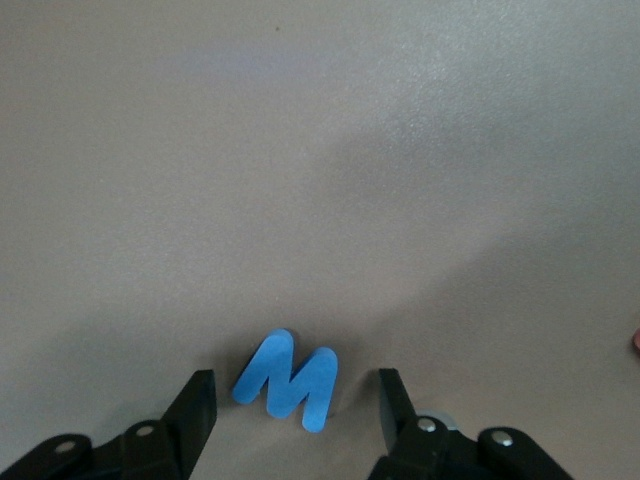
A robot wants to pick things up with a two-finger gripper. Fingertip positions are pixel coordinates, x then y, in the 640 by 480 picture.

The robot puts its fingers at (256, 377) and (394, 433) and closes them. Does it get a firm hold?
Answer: No

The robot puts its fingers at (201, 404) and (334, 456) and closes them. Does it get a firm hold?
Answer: No

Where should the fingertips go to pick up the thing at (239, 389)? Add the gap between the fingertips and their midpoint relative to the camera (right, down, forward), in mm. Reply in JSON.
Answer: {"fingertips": [[221, 346], [360, 404]], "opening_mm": 61, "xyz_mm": [-12, 54, 156]}

